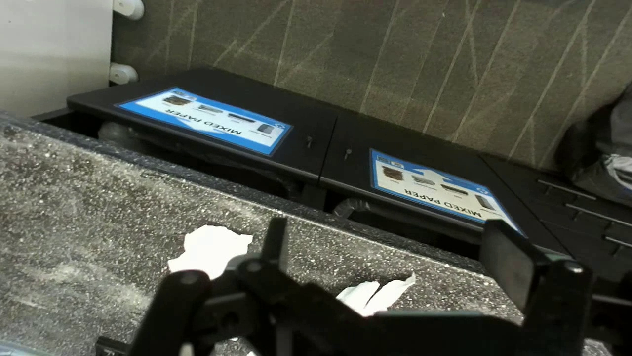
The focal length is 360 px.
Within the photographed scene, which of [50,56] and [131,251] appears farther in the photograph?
[50,56]

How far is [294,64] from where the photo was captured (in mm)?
1211

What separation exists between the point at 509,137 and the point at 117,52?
1378 mm

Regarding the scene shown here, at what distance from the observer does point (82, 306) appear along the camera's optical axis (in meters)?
0.551

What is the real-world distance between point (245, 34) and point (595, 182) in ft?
3.794

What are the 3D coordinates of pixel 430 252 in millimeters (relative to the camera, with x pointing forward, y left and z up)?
(465, -145, -93)

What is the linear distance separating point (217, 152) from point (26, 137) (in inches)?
10.07

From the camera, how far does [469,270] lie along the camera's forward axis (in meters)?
0.453

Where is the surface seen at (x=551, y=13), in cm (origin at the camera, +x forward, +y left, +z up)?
(107.5, -69.4, 49.4)

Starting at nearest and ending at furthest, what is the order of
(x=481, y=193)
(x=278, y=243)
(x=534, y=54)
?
(x=278, y=243)
(x=481, y=193)
(x=534, y=54)

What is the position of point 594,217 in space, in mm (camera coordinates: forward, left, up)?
(862, -659, -89)

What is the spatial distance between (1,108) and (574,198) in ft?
4.836

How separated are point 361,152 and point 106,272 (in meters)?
0.531

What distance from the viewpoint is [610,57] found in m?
1.099

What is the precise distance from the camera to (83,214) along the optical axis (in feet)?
1.597

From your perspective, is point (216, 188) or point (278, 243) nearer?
point (278, 243)

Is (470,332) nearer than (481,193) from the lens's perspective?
Yes

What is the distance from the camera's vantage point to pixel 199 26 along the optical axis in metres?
1.202

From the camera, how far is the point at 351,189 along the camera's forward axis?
62.4 cm

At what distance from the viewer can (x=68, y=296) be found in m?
0.547

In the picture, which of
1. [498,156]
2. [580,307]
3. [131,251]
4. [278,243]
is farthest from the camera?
[498,156]

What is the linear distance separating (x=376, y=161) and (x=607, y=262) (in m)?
0.449

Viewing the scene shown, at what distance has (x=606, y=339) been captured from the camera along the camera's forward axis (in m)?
0.112
